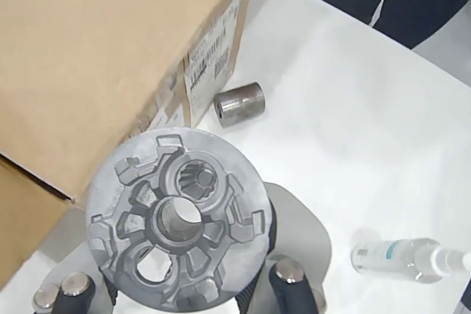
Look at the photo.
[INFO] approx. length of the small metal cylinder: 2 in.
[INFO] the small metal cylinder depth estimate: 13 in.
